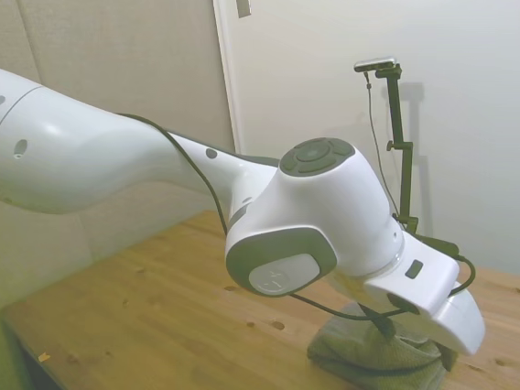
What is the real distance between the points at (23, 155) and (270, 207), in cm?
20.9
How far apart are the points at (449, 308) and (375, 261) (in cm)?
8.0
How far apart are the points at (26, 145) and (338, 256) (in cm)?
28.9
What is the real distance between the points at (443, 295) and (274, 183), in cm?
18.9
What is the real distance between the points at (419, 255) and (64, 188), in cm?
34.0
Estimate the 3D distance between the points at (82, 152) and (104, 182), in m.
0.039
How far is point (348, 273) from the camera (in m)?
0.370
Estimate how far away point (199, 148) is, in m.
0.422
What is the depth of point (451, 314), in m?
0.340
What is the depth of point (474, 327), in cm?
35.0
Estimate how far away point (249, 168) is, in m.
0.439
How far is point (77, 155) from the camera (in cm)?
29.7
